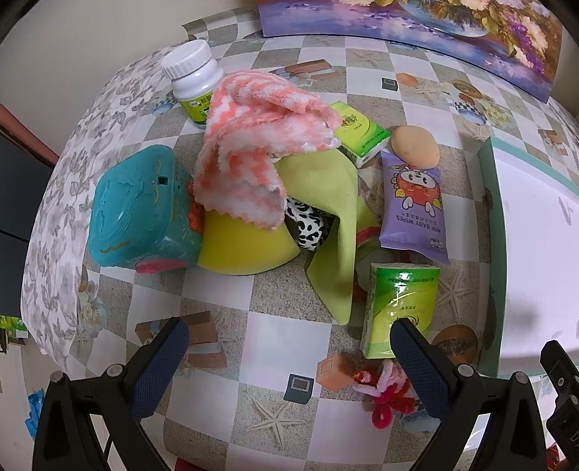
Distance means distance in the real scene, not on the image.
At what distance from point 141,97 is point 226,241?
37.4 cm

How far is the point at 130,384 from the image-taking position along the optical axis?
0.052 meters

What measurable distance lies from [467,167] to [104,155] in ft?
1.636

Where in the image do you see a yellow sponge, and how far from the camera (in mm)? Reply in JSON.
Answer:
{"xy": [243, 249], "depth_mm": 165}

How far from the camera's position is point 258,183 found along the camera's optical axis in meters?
0.135

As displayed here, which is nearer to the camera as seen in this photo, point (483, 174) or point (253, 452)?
point (253, 452)

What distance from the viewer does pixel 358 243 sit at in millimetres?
171

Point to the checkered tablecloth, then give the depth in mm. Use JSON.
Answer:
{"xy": [227, 295], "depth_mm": 189}

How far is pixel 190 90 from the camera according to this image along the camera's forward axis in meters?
0.186

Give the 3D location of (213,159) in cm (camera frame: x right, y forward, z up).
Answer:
(-5.2, 15.3, 5.3)

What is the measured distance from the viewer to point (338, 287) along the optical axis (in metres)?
0.154

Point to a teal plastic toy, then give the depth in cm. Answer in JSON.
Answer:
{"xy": [134, 210], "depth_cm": 12.6}

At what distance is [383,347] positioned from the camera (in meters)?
0.134

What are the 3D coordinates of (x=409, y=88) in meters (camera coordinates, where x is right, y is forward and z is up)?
(0.151, 0.230, 0.188)

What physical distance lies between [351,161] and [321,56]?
8.17 inches

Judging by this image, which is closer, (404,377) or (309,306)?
(404,377)

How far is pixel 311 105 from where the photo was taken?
0.132 metres

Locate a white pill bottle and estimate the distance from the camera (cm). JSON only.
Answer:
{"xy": [194, 82], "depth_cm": 17.9}

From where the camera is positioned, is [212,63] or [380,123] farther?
[380,123]

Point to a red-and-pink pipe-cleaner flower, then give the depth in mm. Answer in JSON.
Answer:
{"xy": [386, 392], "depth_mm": 130}

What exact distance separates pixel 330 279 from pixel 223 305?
0.302 ft

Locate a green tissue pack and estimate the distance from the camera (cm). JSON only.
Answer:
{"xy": [361, 134], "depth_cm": 18.8}

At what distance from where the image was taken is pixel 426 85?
9.01 inches
